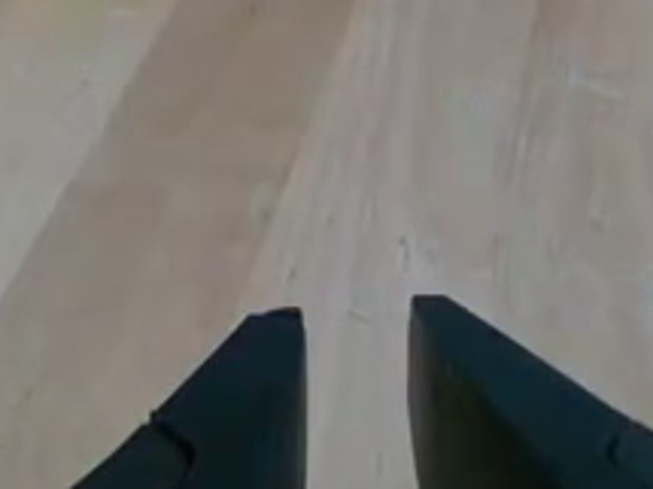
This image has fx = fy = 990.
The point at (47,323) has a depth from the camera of 189 mm.
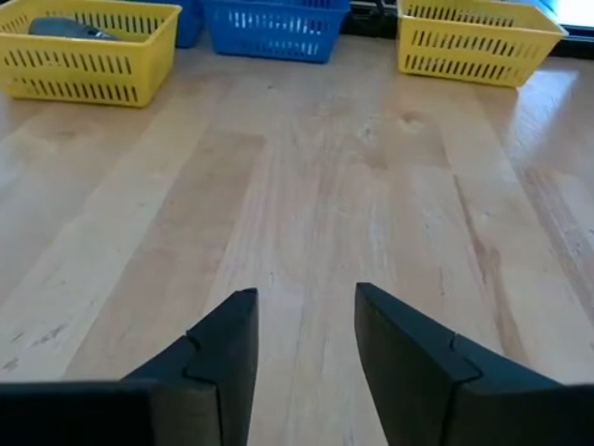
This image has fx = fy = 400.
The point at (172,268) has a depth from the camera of 205 mm.
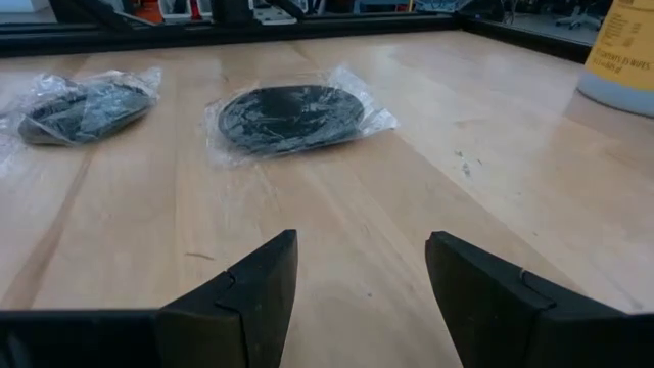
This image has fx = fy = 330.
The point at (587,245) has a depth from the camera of 140 mm.
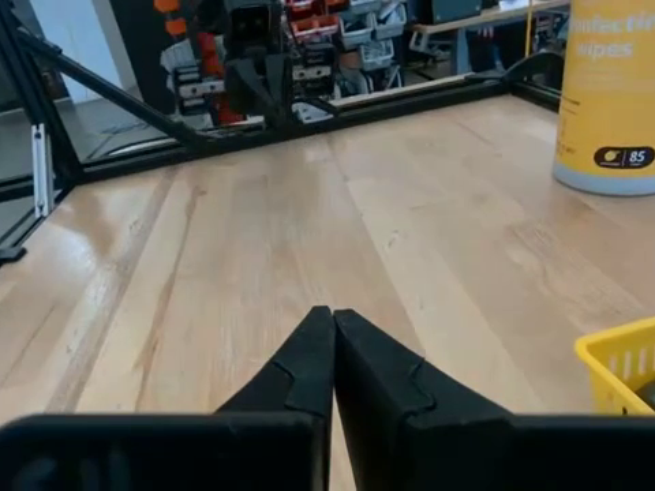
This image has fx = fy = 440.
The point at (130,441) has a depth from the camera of 33 mm.
